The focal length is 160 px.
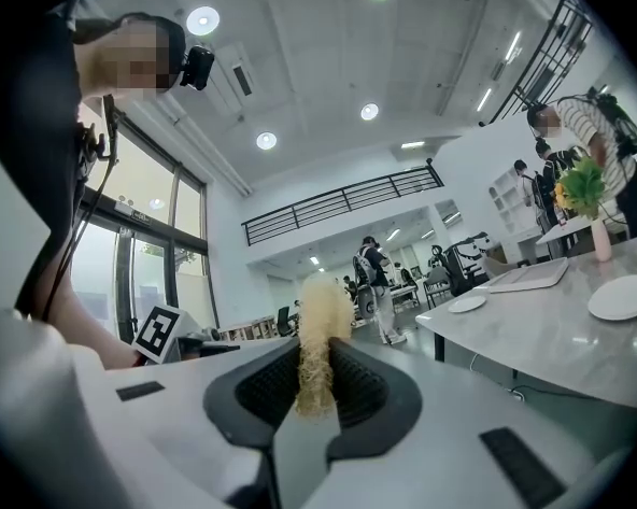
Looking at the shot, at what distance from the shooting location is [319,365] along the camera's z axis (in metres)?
0.09

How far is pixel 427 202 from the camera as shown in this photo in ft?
12.74

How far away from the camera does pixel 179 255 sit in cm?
241.8

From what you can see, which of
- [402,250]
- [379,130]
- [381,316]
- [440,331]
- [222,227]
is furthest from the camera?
[402,250]

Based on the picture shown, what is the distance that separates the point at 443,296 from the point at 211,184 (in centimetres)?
632.6

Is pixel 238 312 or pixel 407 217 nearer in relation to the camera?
pixel 238 312

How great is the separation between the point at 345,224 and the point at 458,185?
323.6 centimetres

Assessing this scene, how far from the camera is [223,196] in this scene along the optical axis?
12.201 feet

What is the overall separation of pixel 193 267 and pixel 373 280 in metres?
3.23

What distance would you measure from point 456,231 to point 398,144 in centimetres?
360.8

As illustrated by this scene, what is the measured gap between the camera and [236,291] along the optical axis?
326.8 centimetres

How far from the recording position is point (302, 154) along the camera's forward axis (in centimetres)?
445.8

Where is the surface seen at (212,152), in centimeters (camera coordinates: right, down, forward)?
(-240.6, -233.2, 296.8)

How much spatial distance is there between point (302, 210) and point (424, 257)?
16.132 ft

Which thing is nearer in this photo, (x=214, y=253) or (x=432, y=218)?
(x=214, y=253)

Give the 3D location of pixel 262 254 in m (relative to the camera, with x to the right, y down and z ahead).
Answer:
(-1.479, 0.000, 4.134)

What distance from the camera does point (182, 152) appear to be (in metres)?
2.41

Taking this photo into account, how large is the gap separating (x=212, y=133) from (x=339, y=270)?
5854 mm

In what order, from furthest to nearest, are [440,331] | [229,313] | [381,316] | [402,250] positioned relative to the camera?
1. [402,250]
2. [229,313]
3. [381,316]
4. [440,331]

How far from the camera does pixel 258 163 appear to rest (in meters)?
4.26

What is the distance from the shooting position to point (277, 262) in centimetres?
483.9

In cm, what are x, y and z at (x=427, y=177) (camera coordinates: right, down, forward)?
(337.7, -240.3, 422.4)

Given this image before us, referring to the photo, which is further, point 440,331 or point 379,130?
point 379,130
